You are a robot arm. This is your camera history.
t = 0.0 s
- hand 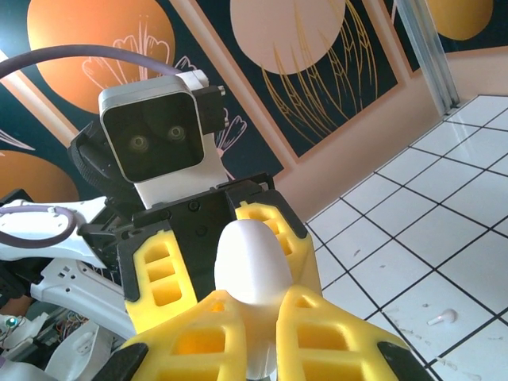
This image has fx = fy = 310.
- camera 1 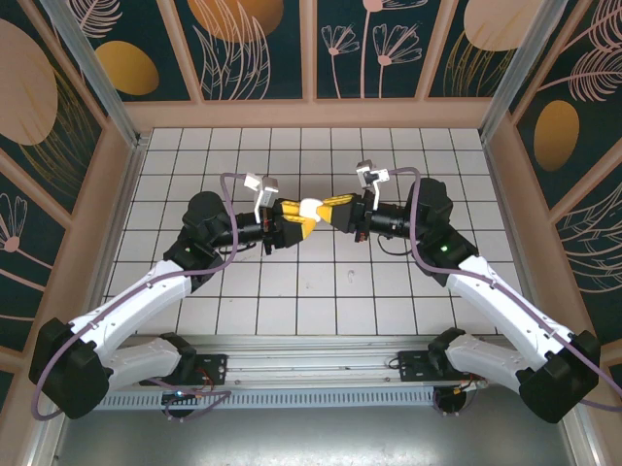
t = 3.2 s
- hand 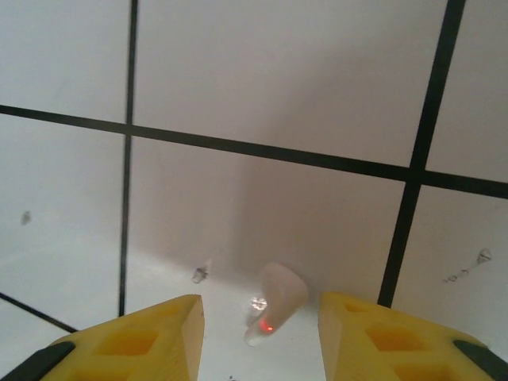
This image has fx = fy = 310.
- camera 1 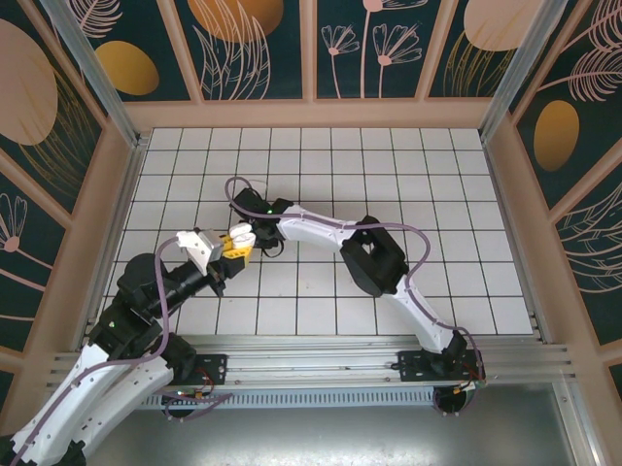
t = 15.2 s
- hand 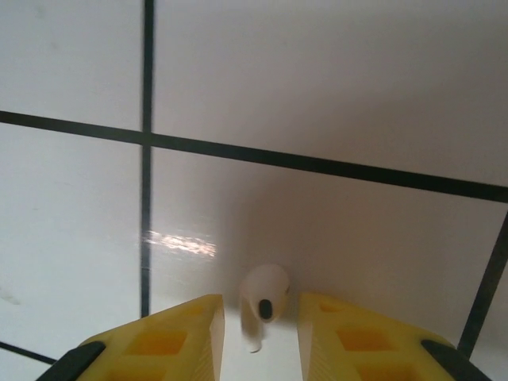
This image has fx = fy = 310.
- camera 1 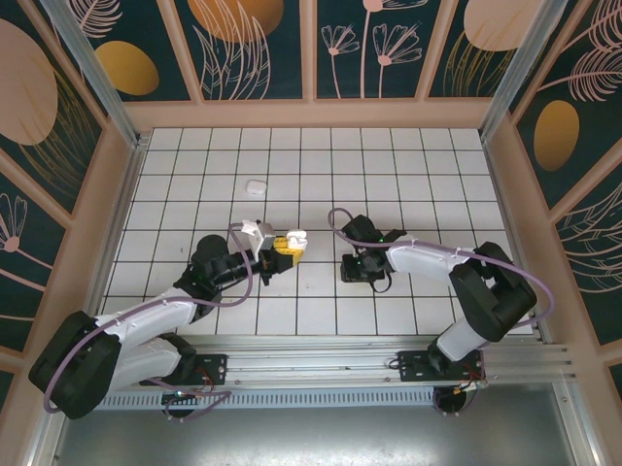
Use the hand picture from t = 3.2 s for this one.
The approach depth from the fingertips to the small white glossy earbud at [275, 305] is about 1.0 cm.
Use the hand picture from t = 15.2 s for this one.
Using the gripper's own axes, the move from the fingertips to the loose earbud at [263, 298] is 0.1 cm to the right, 0.8 cm up and 0.3 cm back.
